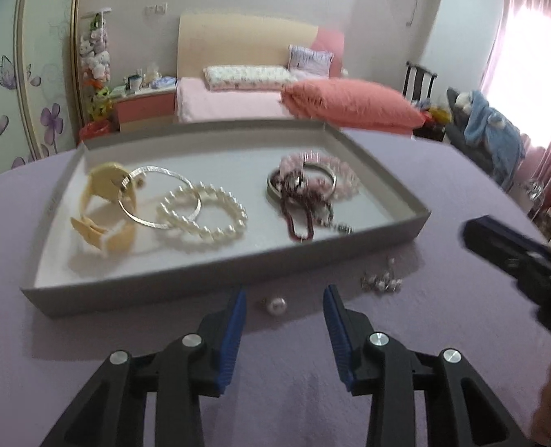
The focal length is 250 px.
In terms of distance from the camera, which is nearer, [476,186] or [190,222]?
[190,222]

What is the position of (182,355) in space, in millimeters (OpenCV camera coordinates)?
(-30, 41, 67)

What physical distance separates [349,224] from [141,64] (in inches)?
84.86

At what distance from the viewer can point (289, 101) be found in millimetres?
1372

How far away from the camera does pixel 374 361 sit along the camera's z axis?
0.219 feet

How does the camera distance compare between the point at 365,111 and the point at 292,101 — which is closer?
the point at 365,111

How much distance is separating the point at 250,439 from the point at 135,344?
85 millimetres

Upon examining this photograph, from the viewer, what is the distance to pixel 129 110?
1.458 m

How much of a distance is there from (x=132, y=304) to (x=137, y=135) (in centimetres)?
21.0

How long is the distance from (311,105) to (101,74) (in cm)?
157.5

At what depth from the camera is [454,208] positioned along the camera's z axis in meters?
0.285

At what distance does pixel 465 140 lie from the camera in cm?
145.4

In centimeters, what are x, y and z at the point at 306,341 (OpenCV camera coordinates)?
(1.9, 7.2, 14.0)

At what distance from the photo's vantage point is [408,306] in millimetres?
165

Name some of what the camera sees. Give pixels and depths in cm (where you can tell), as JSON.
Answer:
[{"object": "dark red bead string", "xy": [299, 219]}, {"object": "metal bangle", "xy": [272, 186]}, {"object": "pink bead bracelet", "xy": [346, 179]}, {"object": "white pearl bracelet", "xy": [205, 215]}, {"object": "thin silver hoop", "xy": [156, 194]}, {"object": "purple cloth", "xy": [286, 394], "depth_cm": 11.4}]

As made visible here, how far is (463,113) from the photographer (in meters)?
1.438

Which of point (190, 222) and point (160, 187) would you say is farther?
point (160, 187)

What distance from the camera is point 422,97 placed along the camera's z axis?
216.3 cm
